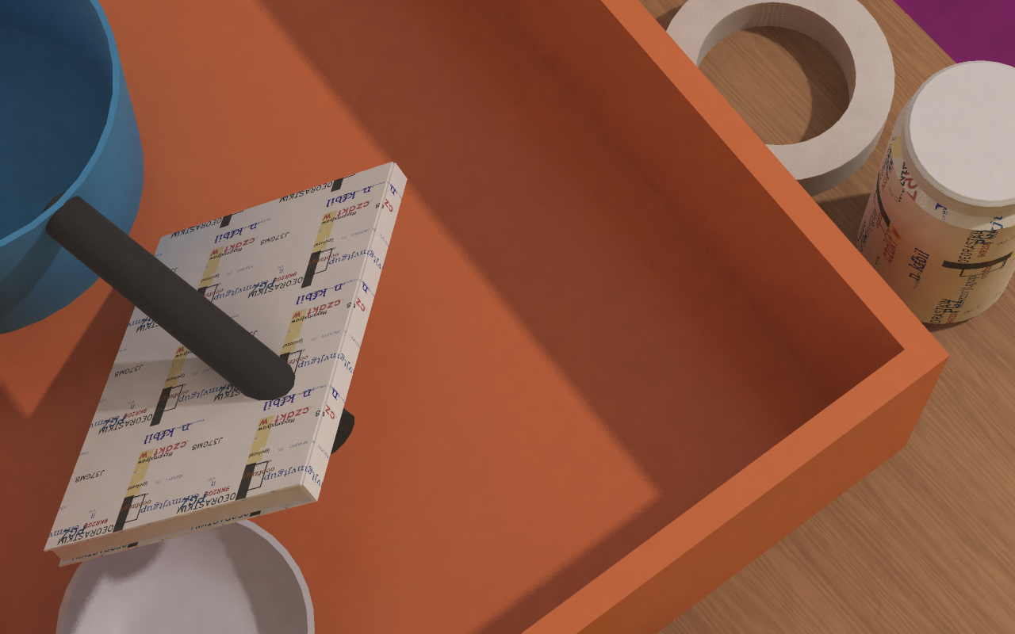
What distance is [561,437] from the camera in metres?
1.105

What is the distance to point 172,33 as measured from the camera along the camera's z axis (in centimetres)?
118.0

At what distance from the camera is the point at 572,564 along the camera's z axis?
108.3 cm

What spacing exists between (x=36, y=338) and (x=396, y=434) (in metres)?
0.174

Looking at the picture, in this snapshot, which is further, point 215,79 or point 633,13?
point 215,79

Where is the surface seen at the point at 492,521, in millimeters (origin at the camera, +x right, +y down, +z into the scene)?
(-7, 92, 1090)

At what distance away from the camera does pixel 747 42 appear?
1.182 m

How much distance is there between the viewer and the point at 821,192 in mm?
1152

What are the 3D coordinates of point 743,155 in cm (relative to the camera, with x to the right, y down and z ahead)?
(10.0, -6.9, 102.7)

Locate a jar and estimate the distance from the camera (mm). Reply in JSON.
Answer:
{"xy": [947, 195], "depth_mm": 1006}

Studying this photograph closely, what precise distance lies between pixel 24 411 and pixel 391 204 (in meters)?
0.202

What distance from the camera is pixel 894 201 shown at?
41.18 inches

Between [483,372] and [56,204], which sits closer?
[56,204]

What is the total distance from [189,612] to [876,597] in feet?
1.003

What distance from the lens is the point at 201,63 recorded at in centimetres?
117.4

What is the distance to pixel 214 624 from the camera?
1.069 meters

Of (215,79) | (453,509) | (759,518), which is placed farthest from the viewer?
(215,79)

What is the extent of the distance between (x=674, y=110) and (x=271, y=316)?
19.8 centimetres
